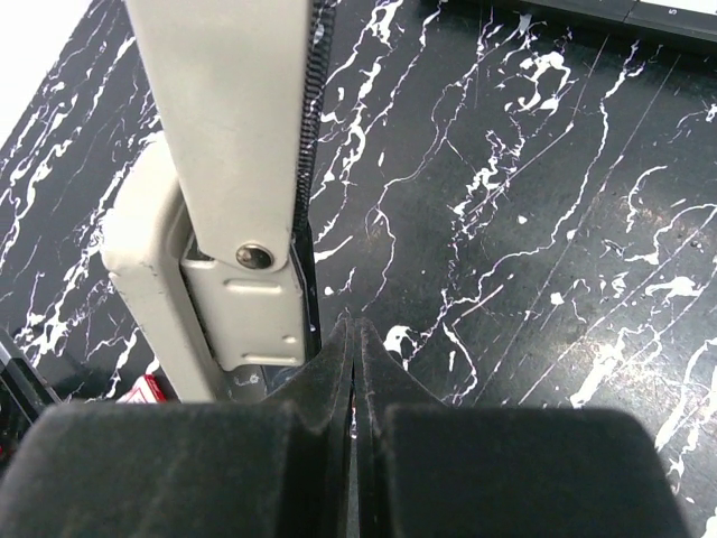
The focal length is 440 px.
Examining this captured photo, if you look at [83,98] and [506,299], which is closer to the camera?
[506,299]

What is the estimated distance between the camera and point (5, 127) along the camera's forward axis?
20.32 inches

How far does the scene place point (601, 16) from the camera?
0.238 meters

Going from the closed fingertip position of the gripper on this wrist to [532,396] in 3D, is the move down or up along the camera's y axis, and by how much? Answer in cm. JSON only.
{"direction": "down", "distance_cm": 4.3}

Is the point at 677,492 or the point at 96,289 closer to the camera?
the point at 677,492

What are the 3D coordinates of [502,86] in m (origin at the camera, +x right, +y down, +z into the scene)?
(0.090, -0.117, 0.275)

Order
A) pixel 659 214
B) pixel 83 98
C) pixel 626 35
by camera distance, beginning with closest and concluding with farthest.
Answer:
pixel 659 214, pixel 626 35, pixel 83 98

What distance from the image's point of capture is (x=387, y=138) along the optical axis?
300 mm

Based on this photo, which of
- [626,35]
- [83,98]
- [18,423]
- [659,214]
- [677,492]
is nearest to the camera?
[677,492]

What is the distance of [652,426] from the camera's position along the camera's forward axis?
0.201 meters

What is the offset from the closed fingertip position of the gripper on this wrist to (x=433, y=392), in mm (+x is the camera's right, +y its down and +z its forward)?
(43, 47, 96)

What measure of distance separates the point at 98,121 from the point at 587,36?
443 mm

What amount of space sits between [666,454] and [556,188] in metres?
0.142

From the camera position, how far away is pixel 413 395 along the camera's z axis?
0.279 ft

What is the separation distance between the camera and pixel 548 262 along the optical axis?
238mm

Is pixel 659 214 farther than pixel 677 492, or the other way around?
pixel 659 214

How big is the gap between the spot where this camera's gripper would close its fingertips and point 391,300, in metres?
0.121

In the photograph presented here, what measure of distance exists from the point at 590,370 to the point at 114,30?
0.557 meters

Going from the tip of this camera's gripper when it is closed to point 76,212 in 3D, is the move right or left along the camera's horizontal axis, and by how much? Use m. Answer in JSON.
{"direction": "left", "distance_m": 0.270}

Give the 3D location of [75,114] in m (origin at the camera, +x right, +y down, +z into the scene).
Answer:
(-0.302, -0.169, 0.463)

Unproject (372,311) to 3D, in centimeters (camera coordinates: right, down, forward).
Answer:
(0.8, 2.3, 27.2)

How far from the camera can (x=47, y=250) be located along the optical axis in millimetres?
421

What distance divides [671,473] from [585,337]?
68 mm

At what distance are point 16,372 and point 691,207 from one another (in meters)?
0.521

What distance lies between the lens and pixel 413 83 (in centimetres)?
30.2

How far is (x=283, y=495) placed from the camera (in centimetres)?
3.4

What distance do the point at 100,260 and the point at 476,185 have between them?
0.327 metres
